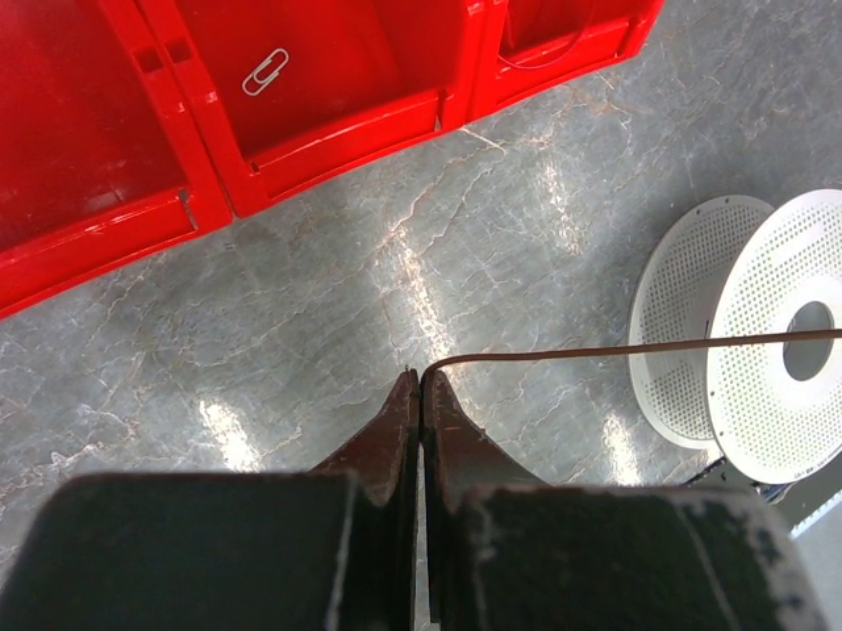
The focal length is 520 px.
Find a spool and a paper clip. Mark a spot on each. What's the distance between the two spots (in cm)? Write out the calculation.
Spool: pixel (757, 421), depth ≈ 32.9 cm
Paper clip: pixel (265, 70), depth ≈ 24.3 cm
Offset across the image ≈ 34.3 cm
Depth offset = 32.9 − 24.3 = 8.6 cm
Straight-line distance = √(offset across the image² + depth offset²) = √(34.3² + 8.6²) = 35.4 cm
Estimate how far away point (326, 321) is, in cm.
27.8
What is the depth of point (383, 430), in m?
0.100
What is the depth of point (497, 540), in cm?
3.2
